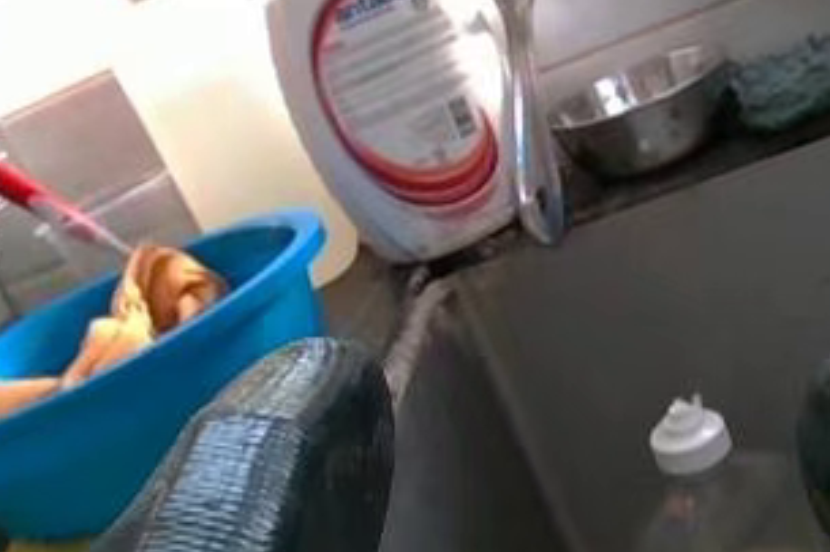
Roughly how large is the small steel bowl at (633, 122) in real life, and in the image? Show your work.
Real span: about 7.3 cm
Edges: (568, 149), (724, 86)
Span in the image = sqrt((724 - 568)^2 + (149 - 86)^2) = 168 px
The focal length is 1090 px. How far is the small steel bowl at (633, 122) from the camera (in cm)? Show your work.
Depth = focal length * real span / span in the image = 1090 * 7.3 / 168 = 47.4 cm
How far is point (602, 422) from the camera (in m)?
0.510
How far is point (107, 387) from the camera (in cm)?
32.1
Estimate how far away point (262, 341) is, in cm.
35.6
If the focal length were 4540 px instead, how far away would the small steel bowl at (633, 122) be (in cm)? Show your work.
Depth = focal length * real span / span in the image = 4540 * 7.3 / 168 = 197.3 cm
